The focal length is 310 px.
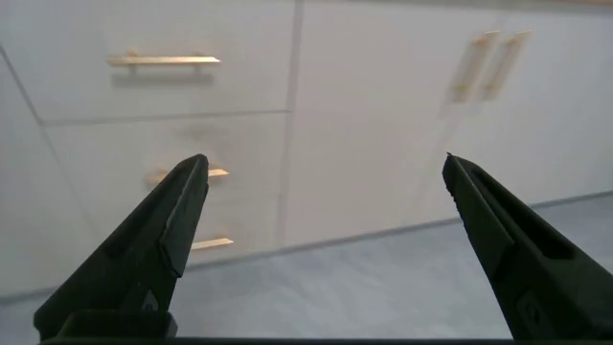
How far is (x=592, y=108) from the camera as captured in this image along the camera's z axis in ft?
2.87

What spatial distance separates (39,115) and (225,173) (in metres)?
0.31

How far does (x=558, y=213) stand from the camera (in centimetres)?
123.4

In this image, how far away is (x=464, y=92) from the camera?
2.242 ft

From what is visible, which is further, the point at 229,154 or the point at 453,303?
the point at 453,303

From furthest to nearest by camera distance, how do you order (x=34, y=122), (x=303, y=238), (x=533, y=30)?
1. (x=303, y=238)
2. (x=533, y=30)
3. (x=34, y=122)

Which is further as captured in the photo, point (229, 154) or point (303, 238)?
point (303, 238)

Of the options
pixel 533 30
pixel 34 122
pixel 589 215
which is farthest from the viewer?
pixel 589 215

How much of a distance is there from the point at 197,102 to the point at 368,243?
0.78 meters

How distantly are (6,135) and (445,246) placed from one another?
1.21 m

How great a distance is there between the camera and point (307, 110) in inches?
23.51

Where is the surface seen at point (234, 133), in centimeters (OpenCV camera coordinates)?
(-13.2, -7.2, 58.1)

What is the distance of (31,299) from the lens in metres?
0.72

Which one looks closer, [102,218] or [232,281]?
[102,218]

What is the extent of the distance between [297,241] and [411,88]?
1.615 feet

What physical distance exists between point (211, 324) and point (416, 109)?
761 millimetres

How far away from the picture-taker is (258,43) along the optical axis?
19.29 inches

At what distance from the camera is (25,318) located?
81.0 centimetres

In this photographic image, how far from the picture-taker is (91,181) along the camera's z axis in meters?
0.56

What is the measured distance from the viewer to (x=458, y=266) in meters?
1.05

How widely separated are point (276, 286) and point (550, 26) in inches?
36.64

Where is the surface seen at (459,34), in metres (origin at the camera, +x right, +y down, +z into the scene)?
(0.295, -0.261, 0.580)

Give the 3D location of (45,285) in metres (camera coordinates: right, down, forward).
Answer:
(-0.596, 0.261, 0.702)
